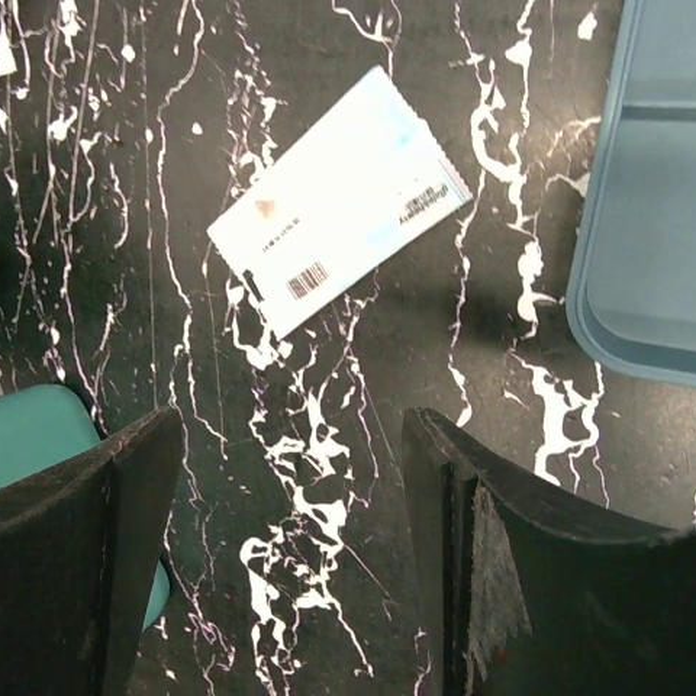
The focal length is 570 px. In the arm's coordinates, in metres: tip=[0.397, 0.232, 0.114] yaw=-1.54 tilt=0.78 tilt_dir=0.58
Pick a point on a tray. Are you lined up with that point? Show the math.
Tray: pixel (676, 283)
Spot straight below the gripper: (404, 345)
Offset right in the picture ≈ 0.093 m
Offset up in the picture ≈ 0.031 m
Picture right, in the arm's axes = (cos(yaw), sin(yaw)) = (cos(-1.54), sin(-1.54)) = (0.031, -1.000)
Picture up, in the arm's axes = (-sin(yaw), cos(yaw)) = (1.000, 0.031)
Move = offset right × picture right + offset up × picture up = 0.093 × (0.031, -1.000) + 0.031 × (1.000, 0.031) = (0.034, -0.092) m
New position = tip + move = (0.397, 0.232) + (0.034, -0.092) = (0.431, 0.140) m
Distance to move = √(0.034² + (-0.092)²) = 0.098 m
Lined up (within 0.02 m)? 0.098 ≥ 0.02, so no
